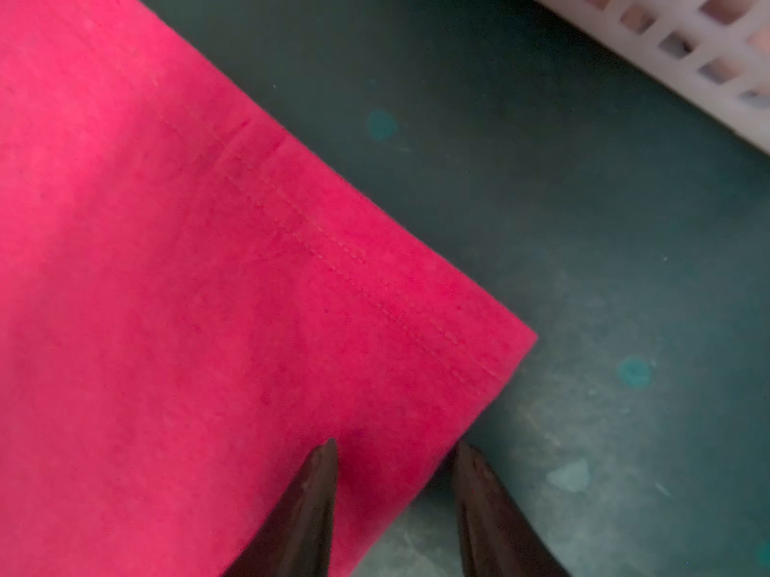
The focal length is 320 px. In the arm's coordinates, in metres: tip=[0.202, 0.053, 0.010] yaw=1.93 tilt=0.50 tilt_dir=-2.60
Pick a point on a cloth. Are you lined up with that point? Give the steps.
Cloth: pixel (180, 311)
Where the gripper would land: (382, 468)
Error right in the picture ≈ -0.066 m
Error up in the picture ≈ 0.042 m
Picture right, in the arm's axes = (cos(yaw), sin(yaw)) = (cos(1.93), sin(1.93)) = (-0.352, 0.936)
Picture up, in the arm's axes = (-sin(yaw), cos(yaw)) = (-0.936, -0.352)
Move = error right × picture right + error up × picture up = -0.066 × (-0.352, 0.936) + 0.042 × (-0.936, -0.352) = (-0.016, -0.077) m
Target = tip + move = (0.202, 0.053) + (-0.016, -0.077) = (0.186, -0.024) m
Length of the move = √((-0.016)² + (-0.077)²) = 0.079 m
Lined up (within 0.02 m)? 0.079 ≥ 0.02, so no
